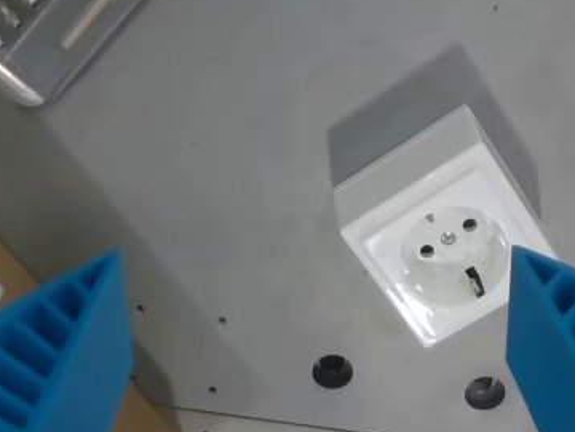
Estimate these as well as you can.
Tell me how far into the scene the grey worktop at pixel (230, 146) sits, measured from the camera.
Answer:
Roughly 390 mm from the viewpoint.
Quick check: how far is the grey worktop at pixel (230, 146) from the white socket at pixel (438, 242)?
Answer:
It's about 92 mm.
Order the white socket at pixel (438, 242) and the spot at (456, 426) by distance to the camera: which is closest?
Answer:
The white socket at pixel (438, 242) is the nearer one.
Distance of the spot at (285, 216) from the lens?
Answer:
402 mm, roughly.
